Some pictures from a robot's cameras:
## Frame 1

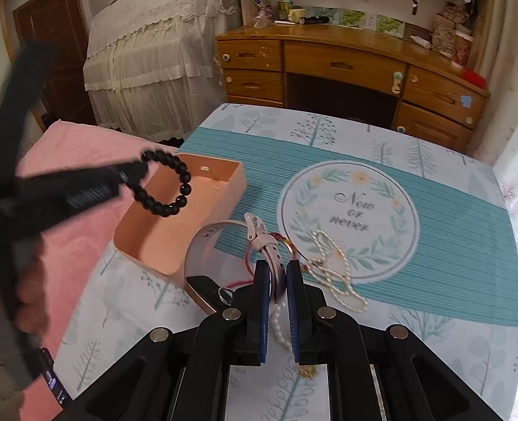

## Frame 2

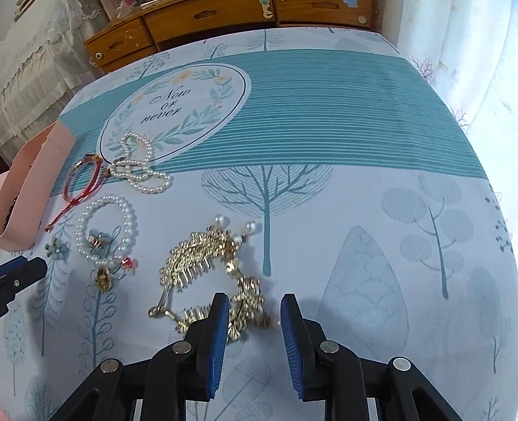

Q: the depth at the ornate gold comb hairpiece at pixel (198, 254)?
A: Roughly 16 cm.
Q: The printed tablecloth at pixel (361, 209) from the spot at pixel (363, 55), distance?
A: My estimate is 27 cm.
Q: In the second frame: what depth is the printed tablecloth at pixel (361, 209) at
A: I'd estimate 16 cm.
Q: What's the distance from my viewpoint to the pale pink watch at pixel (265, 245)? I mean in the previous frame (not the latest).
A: Estimated at 13 cm.
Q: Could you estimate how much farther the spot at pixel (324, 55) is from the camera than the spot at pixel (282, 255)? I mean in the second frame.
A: Depth difference is 13 cm.
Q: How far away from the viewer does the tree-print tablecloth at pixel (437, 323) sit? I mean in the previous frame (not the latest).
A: Its depth is about 20 cm.
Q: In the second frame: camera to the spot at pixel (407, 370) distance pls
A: Around 6 cm.
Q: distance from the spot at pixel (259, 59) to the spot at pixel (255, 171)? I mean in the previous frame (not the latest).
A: Somewhere around 79 cm.
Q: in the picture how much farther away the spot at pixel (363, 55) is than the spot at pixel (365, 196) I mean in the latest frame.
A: 11 cm, approximately.
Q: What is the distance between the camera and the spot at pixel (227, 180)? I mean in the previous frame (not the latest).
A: 35 cm.
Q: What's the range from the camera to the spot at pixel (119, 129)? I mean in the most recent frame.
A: Close to 26 cm.
